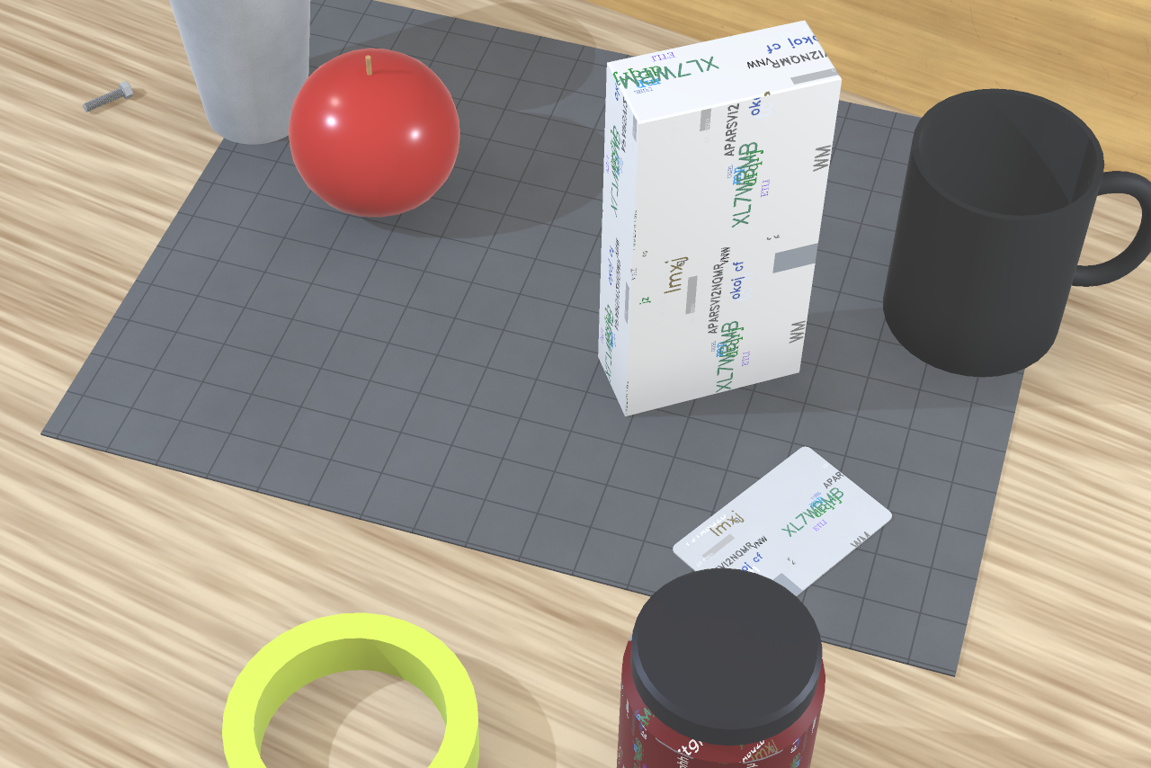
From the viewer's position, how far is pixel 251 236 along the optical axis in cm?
101.1

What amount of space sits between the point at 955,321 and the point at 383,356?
26.5 centimetres

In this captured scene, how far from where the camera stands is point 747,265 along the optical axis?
2.910ft

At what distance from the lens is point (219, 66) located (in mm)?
1007

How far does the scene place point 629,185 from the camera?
83.7 centimetres

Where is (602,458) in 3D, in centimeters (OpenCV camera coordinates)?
(1.2, 3.3, 92.4)

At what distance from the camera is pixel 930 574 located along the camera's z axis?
88.5cm

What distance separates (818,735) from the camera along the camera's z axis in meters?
0.83

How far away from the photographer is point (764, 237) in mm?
877

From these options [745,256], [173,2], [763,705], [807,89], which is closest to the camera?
[763,705]

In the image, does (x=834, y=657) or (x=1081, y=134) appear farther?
(x=1081, y=134)

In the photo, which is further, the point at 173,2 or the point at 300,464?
the point at 173,2

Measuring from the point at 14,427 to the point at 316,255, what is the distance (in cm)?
16.8

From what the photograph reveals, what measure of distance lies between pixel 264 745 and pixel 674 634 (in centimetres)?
19.2

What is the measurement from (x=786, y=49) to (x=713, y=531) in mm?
212

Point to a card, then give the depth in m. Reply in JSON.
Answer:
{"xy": [787, 524], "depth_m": 0.900}

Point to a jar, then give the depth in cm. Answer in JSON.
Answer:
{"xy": [721, 676], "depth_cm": 72.9}

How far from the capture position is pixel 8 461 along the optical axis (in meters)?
0.92

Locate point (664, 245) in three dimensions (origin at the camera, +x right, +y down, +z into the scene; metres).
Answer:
(0.037, -0.058, 0.860)
